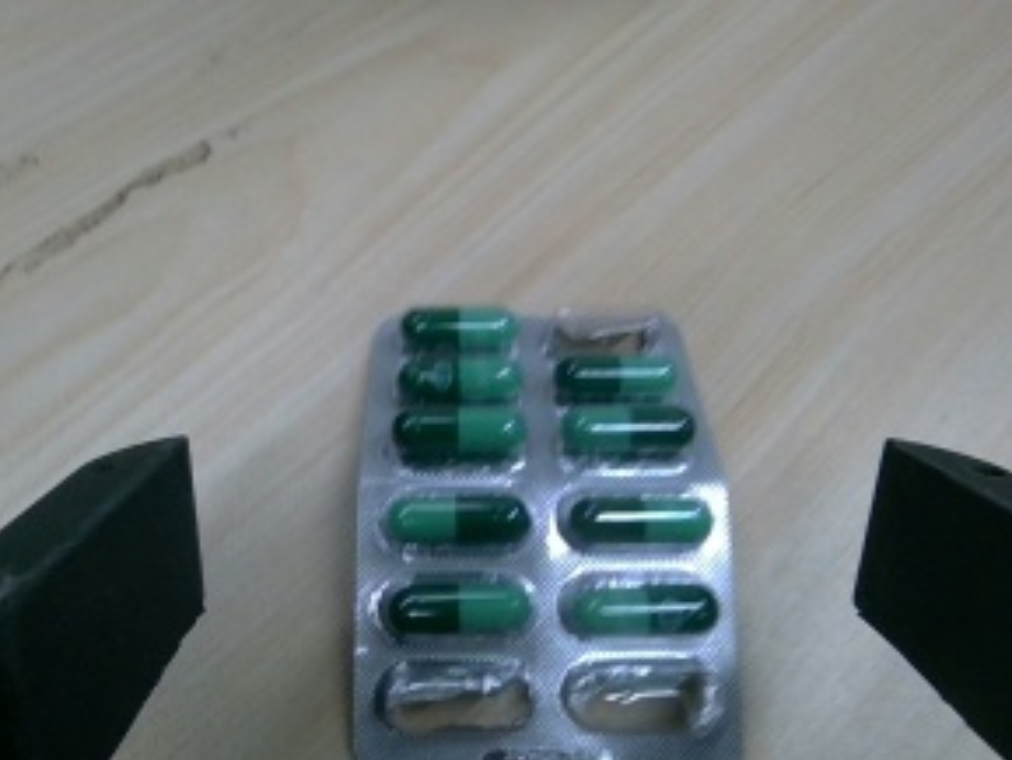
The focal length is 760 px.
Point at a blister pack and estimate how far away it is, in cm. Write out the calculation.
Position in the image: (548, 586)
Edges: (358, 546), (730, 546)
Apparent size = 730 − 358 = 372 px
Actual size ≈ 5.9 cm
Distance = focal length × actual size ÷ apparent size = 760 × 5.9 ÷ 372 = 12.1 cm
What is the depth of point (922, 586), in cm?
8.5
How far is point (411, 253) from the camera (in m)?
0.156
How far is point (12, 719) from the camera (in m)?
0.059
